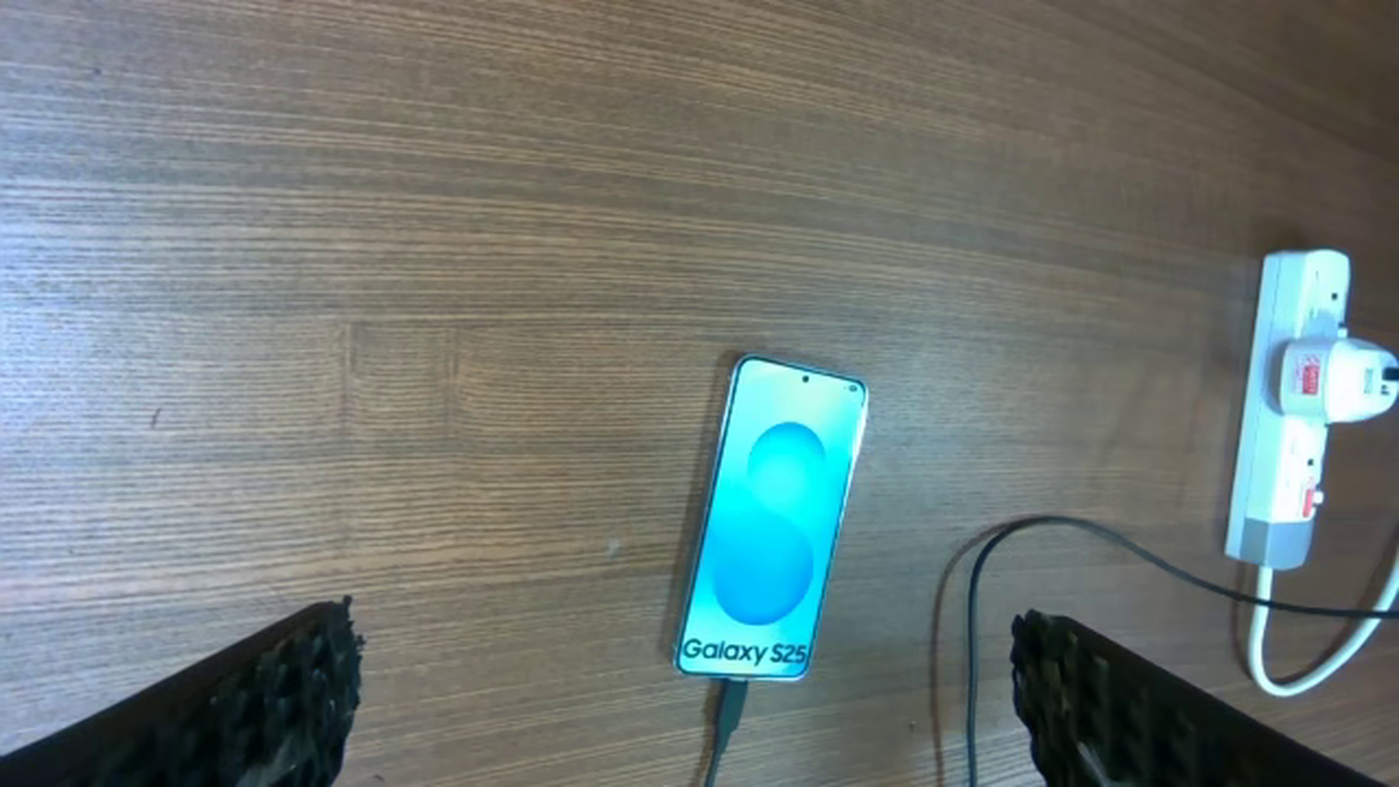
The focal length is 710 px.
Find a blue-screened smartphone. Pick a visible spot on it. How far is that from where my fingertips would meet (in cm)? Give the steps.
Where the fingertips would meet: at (693, 646), depth ≈ 9.5 cm
Blue-screened smartphone: at (794, 416), depth ≈ 32.4 cm
Forward = object depth − fingertip depth = 32.4 − 9.5 = 22.9 cm
Right of the fingertips ≈ 4.4 cm
Down from the fingertips ≈ -2.4 cm
Distance = √(forward² + right² + down²) = √(22.9² + 4.4² + (-2.4)²) = 23.4 cm
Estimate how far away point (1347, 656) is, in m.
0.531
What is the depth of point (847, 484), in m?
0.339
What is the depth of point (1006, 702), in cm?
40.6
